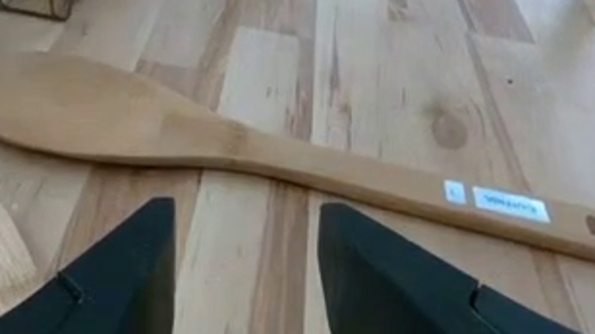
**What's the range from the camera to the point at <111, 250>, in metres? Leave out the unit.**
0.081

**Camera-wise, the point at <84, 277> or the point at <74, 99>, which is closer?**
point at <84, 277>

**Estimate the distance that separates the point at <111, 250> and the point at <331, 172>. (in metres) Leave out the unit.**
0.199

**Report the depth value at the point at <460, 74>. (in metres) Leave out the unit.**
0.371

**So how far away from us is the point at <557, 207> in this picture, in metres? Leave out the unit.**
0.289

**The point at <331, 172> is how far from the camera, in metres? Leave out the unit.**
0.276

**What is the distance between the camera and the point at <101, 141>, in metres? Leave out the unit.**
0.257

